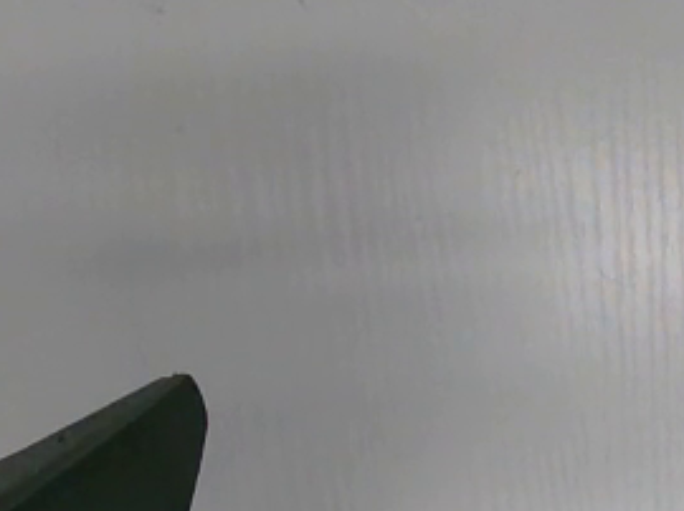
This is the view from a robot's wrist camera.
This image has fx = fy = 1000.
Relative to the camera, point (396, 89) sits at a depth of twenty-nine centimetres.
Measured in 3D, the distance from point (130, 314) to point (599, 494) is fifteen centimetres.
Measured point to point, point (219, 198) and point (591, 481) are fourteen centimetres apart.
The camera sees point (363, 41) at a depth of twenty-nine centimetres.
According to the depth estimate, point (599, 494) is twenty-nine centimetres from the camera.
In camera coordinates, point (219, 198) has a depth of twenty-nine centimetres.
